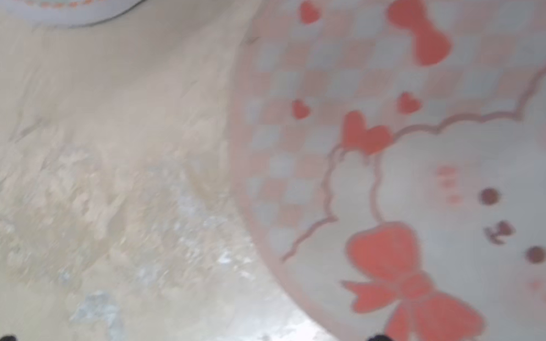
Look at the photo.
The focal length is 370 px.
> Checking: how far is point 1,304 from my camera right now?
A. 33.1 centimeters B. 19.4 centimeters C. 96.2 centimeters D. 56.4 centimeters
B
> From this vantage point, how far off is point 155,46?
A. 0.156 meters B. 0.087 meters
A
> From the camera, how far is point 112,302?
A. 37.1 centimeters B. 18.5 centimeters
B
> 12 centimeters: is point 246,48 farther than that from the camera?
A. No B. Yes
B
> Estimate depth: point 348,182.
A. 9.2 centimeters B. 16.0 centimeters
B
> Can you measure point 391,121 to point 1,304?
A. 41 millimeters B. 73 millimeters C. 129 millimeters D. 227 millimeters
D
